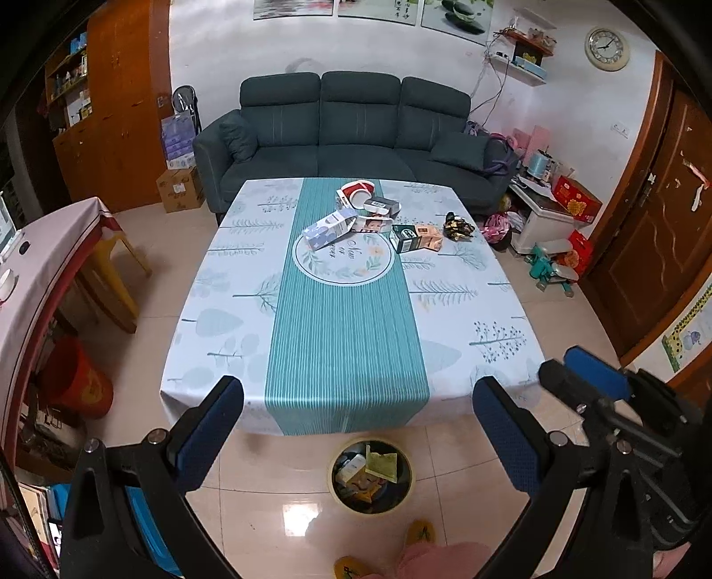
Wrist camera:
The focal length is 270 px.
| the table at (x=347, y=338) ↔ the dark crumpled wrapper at (x=459, y=222) distance (centimetres) | 37.4 |
| the dark sofa at (x=356, y=129) observed depth (centimetres) | 167.7 |
| more distant: point (x=418, y=329) or the dark crumpled wrapper at (x=459, y=222) | dark crumpled wrapper at (x=459, y=222) |
| the red-white bowl at (x=356, y=191) distance from lens (centimetres) | 62.1 |
| camera range to the yellow wrapper at (x=382, y=463) (centimetres) | 72.9 |
| sensor-to-table at (x=347, y=338) distance (centimetres) | 41.3 |
